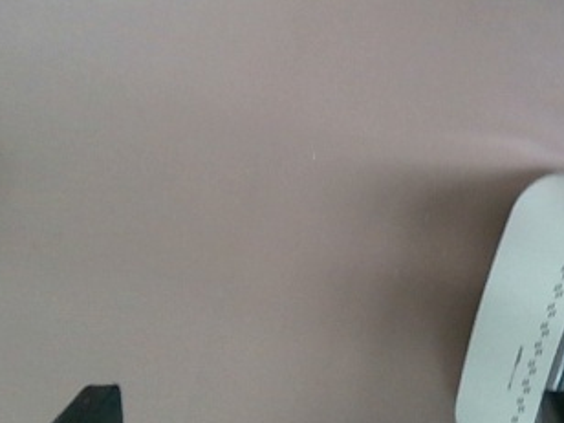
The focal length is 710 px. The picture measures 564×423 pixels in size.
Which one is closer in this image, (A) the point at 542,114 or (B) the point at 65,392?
(A) the point at 542,114

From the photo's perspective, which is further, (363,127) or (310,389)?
(310,389)

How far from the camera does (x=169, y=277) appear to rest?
0.583m

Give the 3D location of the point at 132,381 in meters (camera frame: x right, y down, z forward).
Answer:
(-0.117, 0.136, 0.607)

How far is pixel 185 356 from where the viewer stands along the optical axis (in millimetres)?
601

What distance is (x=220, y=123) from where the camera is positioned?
1.804 ft

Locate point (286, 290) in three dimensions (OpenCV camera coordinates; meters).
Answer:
(0.005, 0.062, 0.584)

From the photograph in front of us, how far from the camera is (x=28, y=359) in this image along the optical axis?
1.978 ft

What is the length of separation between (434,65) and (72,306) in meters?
0.341

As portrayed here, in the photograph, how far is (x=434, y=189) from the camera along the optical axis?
0.560m

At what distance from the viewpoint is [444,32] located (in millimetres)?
528

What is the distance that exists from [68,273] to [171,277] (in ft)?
0.255

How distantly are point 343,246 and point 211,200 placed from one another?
11.0 cm

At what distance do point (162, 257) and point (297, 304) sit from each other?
0.113m

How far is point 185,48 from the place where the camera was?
21.10 inches

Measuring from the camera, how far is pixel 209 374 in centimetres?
60.5

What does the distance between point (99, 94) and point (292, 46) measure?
147 mm

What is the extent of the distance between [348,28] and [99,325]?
304 mm

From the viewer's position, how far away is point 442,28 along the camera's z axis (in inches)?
20.74

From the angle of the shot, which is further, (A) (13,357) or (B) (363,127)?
(A) (13,357)

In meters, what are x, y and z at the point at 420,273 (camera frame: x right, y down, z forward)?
(0.114, 0.051, 0.579)
